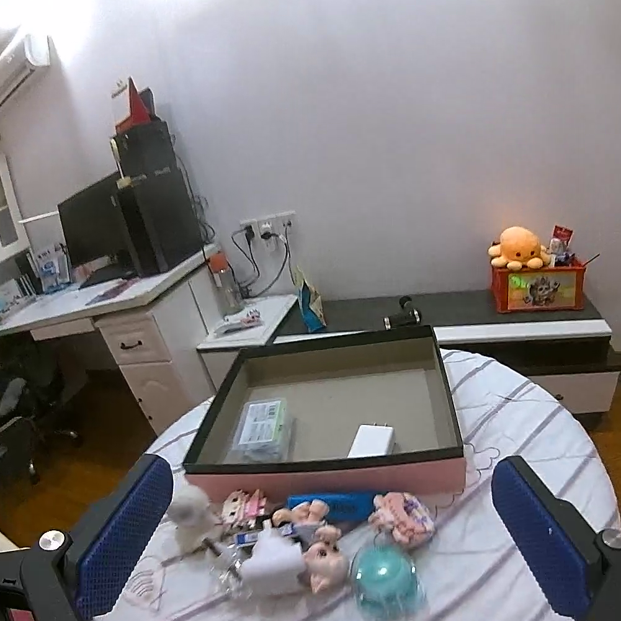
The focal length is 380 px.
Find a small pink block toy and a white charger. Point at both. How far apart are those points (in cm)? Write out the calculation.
Small pink block toy: at (242, 506), depth ≈ 34.4 cm
White charger: at (371, 441), depth ≈ 38.6 cm
Difference across the image ≈ 14.0 cm
Depth difference = 38.6 − 34.4 = 4.2 cm
Straight-line distance = √(difference across the image² + depth difference²) = √(14.0² + 4.2²) = 14.6 cm
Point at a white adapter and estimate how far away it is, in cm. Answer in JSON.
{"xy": [273, 565], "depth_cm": 26.1}
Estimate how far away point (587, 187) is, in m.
1.085
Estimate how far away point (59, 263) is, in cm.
180.3
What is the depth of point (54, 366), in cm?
169.3
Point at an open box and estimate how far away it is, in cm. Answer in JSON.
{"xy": [452, 416], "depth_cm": 36.2}
